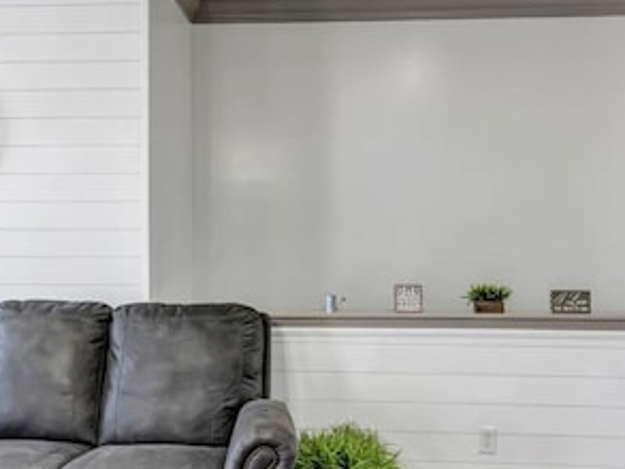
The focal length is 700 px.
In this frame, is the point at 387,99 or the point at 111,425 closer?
the point at 111,425

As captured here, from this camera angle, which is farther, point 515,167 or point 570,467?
point 515,167

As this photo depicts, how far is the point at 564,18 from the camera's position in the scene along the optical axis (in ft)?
14.8

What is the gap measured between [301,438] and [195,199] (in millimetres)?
1975

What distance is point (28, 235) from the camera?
3355 millimetres

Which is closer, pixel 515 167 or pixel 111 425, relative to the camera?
pixel 111 425

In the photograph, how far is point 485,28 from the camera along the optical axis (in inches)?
177

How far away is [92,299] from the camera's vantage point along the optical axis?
3334 mm

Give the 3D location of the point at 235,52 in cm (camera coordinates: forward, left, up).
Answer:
(453, 50, 115)

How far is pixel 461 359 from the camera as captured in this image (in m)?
3.30

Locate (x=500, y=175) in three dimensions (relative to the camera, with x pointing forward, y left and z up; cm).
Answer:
(449, -117, 36)

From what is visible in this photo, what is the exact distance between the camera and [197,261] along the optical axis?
4439 mm

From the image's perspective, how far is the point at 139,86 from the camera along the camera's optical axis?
3378 mm

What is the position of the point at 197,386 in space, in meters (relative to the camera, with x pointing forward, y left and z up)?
(2.81, 0.48, -0.63)

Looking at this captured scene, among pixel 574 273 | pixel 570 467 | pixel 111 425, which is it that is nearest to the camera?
pixel 111 425

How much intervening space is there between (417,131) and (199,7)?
157 centimetres

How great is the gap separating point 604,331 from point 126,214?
232 cm

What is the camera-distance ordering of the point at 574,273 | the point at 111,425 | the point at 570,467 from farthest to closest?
1. the point at 574,273
2. the point at 570,467
3. the point at 111,425

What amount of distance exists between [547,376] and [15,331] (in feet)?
7.93

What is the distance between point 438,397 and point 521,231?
5.23 ft

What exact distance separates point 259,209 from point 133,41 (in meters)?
1.45

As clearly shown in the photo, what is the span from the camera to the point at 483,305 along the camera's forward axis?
354 centimetres

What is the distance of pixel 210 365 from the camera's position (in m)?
2.84
